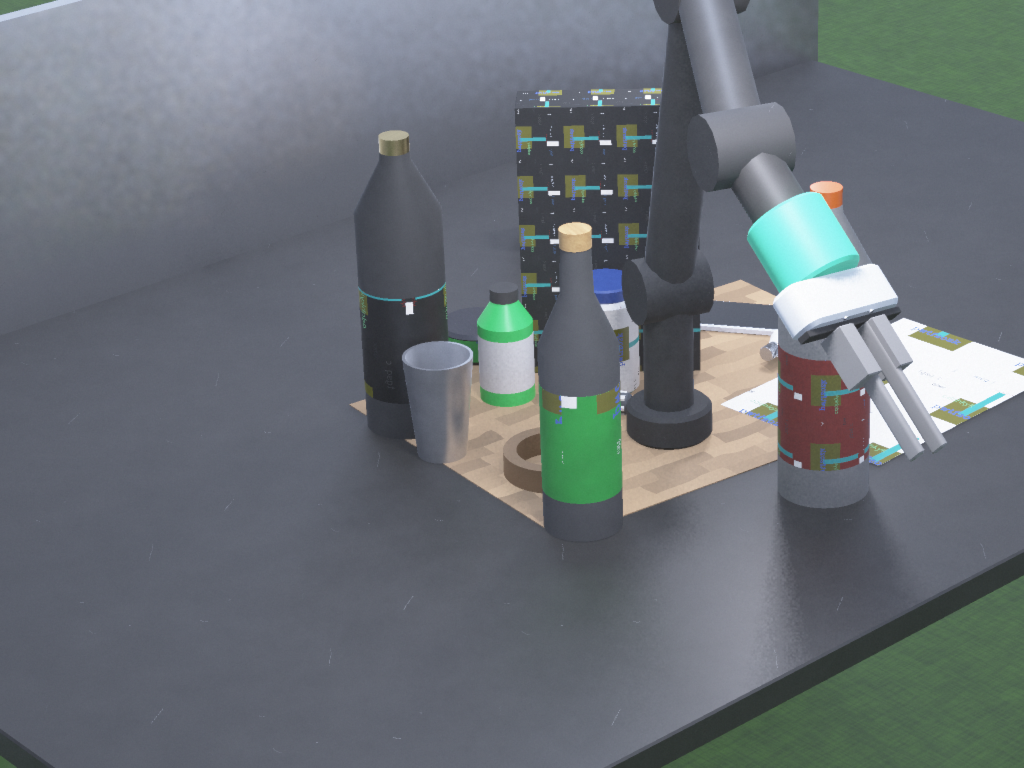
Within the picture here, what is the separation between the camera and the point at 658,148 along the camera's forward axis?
8.735ft

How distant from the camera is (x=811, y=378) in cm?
262.8

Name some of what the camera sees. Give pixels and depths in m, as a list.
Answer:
- cup (439,398): 2.758 m

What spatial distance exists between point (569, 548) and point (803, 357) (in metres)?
0.282

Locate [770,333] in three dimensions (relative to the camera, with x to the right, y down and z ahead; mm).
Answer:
(281, -55, 3046)

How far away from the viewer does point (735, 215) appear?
11.085 feet

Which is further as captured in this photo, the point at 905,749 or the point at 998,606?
the point at 998,606

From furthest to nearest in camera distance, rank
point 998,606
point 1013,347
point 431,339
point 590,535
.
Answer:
1. point 998,606
2. point 1013,347
3. point 431,339
4. point 590,535

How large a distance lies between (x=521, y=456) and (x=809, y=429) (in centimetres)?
30.5

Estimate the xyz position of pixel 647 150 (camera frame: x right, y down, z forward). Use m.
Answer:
(0.139, -0.239, 2.872)

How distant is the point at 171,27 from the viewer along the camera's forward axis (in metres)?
3.160

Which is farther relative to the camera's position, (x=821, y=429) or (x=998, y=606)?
(x=998, y=606)

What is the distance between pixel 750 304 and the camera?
122.40 inches

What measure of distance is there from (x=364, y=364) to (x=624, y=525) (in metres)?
0.351

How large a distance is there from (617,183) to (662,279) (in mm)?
187

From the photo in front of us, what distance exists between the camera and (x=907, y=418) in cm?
285.1

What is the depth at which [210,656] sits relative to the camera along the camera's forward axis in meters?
2.469

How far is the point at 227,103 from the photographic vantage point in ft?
10.645
